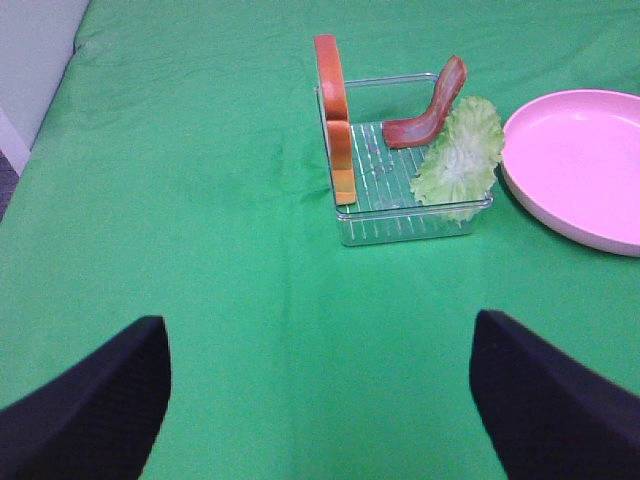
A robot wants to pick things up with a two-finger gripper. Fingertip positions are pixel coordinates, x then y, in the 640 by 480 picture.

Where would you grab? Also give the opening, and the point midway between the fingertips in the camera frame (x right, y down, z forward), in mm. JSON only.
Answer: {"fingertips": [[418, 147], [511, 157]], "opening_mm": 80, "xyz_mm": [130, -58, 441]}

